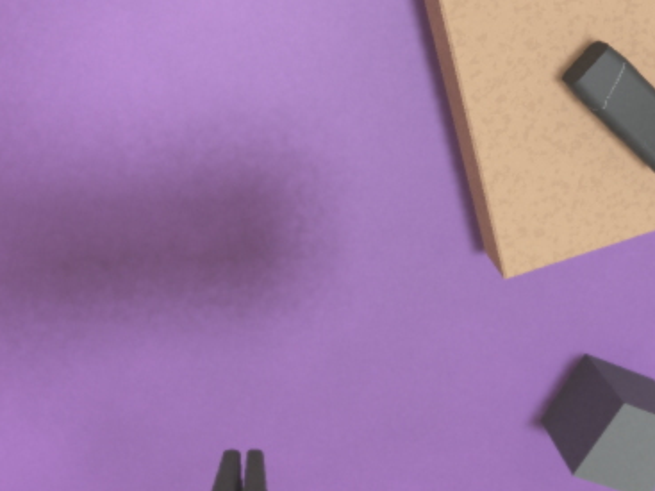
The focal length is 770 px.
Which one is more distant from the lens: the surface at (448,174) or the plug @ (639,116)? -> surface at (448,174)
What's the distance between the plug @ (639,116) and the surface at (375,254)? Report lengths in cm. Just the number. -> 8.4
Tell me the distance from the camera to the cube @ (618,427). Report lengths in cm. Just the number. -> 24.0
i need the depth for the surface at (354,238)
Report lengths in cm. Just the number. -> 23.8
Tell me how far into the scene the surface at (650,222) sits, measured from the camera. Report lengths in cm. Just the number. -> 22.3
distance camera the surface at (372,388)
Report lengths in cm. Just the number. -> 26.0
